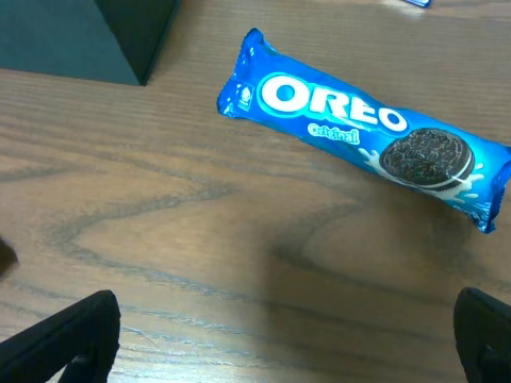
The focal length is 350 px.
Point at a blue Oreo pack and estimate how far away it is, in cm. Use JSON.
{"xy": [406, 147], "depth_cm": 18.8}
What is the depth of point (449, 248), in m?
0.21
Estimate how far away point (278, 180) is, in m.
0.22
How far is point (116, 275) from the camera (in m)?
0.20
